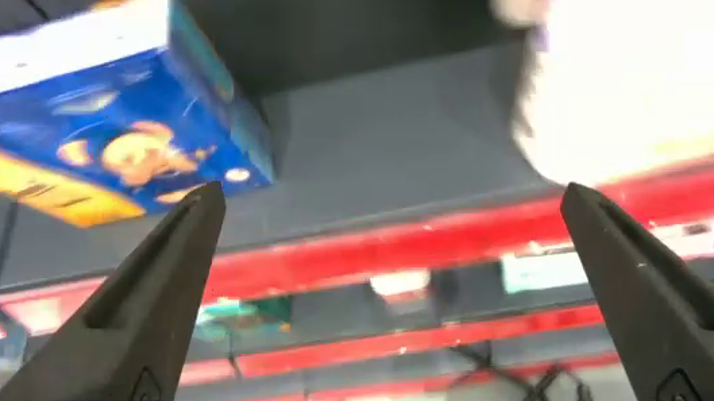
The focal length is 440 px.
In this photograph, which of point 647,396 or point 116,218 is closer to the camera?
point 647,396

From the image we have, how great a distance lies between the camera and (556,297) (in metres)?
0.635

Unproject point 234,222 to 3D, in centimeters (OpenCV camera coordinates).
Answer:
(-9.2, 1.7, 33.1)

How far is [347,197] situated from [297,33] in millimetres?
186

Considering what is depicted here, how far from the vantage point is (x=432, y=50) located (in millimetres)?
373

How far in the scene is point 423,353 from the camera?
3.154ft

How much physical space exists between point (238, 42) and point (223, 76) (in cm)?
16.8

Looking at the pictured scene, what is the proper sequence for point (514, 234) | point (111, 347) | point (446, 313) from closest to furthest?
point (111, 347) → point (514, 234) → point (446, 313)

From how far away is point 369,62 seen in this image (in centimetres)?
38.0

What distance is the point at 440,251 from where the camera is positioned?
0.314 meters

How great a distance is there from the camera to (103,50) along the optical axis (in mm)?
221

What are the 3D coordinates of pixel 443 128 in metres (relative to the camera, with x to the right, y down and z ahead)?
(0.064, -0.053, 0.334)

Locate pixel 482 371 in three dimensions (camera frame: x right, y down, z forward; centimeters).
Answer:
(29.8, 41.0, 103.9)

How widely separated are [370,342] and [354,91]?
1.357 ft

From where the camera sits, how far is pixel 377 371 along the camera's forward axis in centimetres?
96.3

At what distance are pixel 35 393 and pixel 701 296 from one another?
115mm

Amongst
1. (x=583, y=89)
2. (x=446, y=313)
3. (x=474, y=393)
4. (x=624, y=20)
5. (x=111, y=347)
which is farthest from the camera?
(x=474, y=393)

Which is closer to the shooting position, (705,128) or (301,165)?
(705,128)

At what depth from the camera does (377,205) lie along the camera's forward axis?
31.2 cm

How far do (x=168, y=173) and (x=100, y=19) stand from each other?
101 mm

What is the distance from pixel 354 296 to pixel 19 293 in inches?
17.52

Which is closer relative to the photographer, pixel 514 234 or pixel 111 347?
pixel 111 347

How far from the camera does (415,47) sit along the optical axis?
0.378 metres
